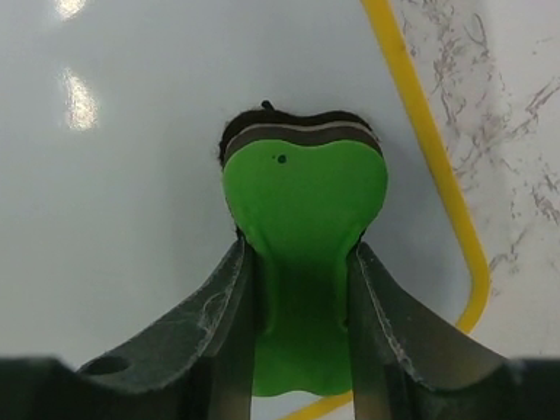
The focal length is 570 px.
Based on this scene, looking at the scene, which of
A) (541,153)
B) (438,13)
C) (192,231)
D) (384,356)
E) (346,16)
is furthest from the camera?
(438,13)

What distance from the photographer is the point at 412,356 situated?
0.077 meters

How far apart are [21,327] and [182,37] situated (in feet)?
0.296

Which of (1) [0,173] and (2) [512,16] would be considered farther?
(2) [512,16]

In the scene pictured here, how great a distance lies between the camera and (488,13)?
0.729 feet

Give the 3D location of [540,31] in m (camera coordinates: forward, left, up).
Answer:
(0.215, -0.103, 0.071)

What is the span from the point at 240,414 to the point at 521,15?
0.193 metres

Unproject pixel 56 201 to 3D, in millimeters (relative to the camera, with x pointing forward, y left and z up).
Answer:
(147, 57, 2)

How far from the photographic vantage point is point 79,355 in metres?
0.164

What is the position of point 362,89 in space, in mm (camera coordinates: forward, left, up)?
(139, -21, 30)

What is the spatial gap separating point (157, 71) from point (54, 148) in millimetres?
32

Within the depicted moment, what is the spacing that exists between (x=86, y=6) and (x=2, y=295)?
7.9 cm

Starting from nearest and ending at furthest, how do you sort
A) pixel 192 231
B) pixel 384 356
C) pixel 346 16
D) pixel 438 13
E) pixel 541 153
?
pixel 384 356, pixel 346 16, pixel 192 231, pixel 541 153, pixel 438 13

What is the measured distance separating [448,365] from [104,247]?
0.105 m

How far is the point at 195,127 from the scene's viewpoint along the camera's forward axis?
142mm

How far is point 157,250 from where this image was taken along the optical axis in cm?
15.6

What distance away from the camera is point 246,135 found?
0.424ft

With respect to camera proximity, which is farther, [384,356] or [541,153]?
[541,153]

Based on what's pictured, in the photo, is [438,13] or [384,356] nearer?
[384,356]

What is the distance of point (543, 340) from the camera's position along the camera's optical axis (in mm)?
190

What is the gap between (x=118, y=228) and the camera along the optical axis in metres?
0.152

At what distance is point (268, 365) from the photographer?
143 millimetres

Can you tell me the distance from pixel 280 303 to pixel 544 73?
0.146 m
